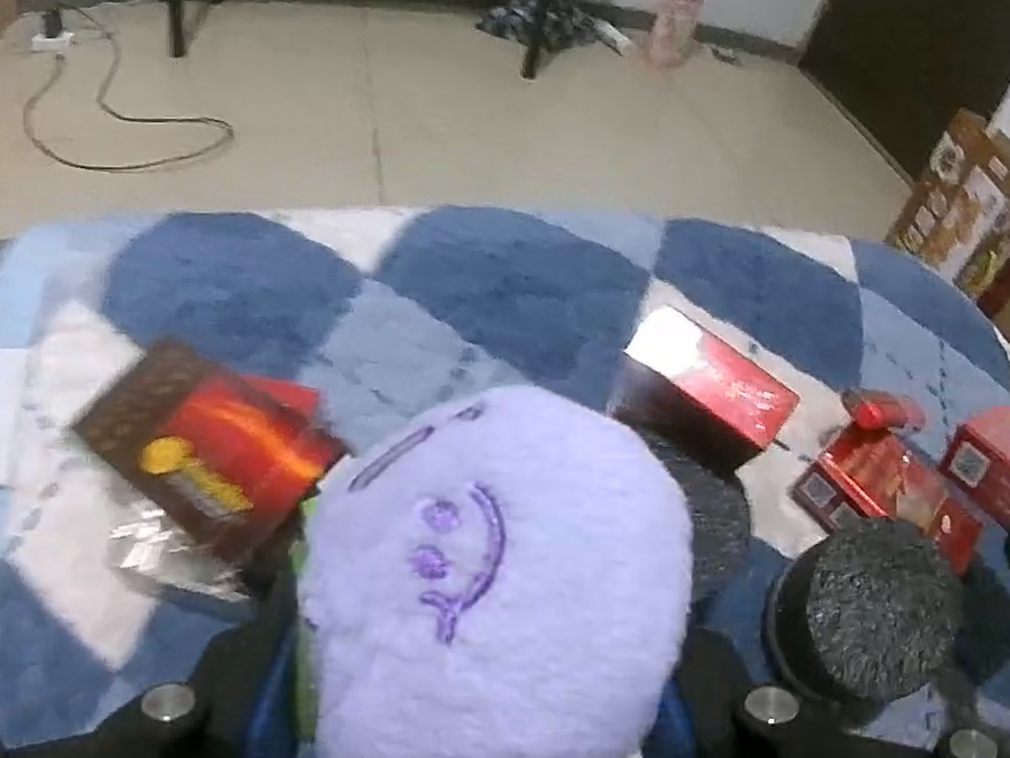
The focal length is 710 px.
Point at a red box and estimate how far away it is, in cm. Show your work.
Position in the image: (692, 387)
Endpoints: (672, 440), (729, 346)
Size in the image = sqrt((729 - 672)^2 + (440 - 346)^2) = 110 px
Actual size: about 3.5 cm
Distance = focal length * actual size / size in the image = 710 * 3.5 / 110 = 22.6 cm
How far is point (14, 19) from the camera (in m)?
1.434
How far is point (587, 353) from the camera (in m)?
0.307
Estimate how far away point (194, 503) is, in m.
0.193
